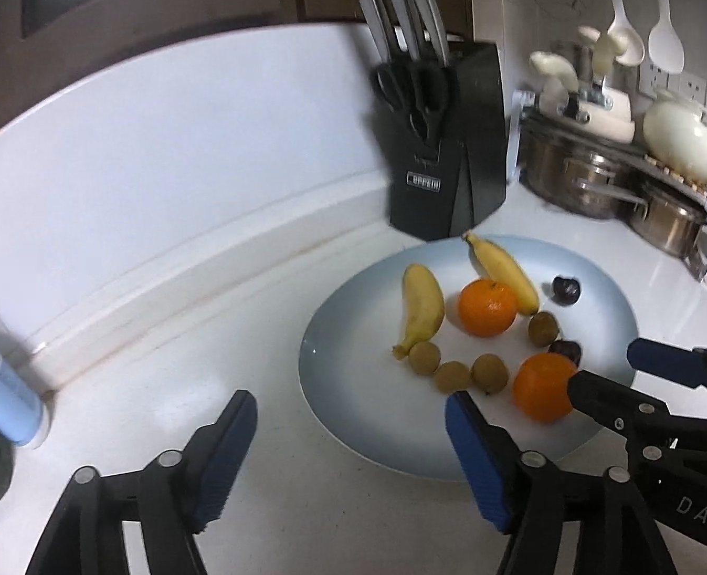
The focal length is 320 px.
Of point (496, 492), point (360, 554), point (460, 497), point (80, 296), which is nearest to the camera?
point (496, 492)

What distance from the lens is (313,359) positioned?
21.6 cm

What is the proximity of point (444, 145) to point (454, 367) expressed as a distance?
216 mm

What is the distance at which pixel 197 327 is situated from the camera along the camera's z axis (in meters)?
0.28

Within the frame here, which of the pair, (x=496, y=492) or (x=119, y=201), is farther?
(x=119, y=201)

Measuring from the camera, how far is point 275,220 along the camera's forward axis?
0.33m

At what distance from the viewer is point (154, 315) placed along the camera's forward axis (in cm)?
27.5

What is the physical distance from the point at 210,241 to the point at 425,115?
23.9 cm

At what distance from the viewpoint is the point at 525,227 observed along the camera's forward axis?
1.266 feet

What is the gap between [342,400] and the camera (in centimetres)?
19.9

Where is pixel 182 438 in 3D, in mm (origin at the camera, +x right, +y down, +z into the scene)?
(-123, 105, 189)

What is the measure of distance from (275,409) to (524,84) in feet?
2.24

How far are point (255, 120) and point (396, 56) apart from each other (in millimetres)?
146

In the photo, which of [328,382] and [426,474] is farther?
[328,382]

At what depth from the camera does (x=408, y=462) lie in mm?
156

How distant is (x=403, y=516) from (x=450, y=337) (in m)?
0.14

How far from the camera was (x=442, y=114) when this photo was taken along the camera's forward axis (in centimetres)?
25.9

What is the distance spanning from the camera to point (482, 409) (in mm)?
190

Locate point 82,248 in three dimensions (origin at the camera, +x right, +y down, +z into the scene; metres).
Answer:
(-0.240, -0.040, 0.211)

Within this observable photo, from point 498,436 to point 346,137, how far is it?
33.7cm

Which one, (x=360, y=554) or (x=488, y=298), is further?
(x=488, y=298)

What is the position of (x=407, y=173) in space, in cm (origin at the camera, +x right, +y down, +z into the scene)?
(5.9, -12.7, 33.9)

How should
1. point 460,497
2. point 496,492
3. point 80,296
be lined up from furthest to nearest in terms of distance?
point 80,296
point 460,497
point 496,492
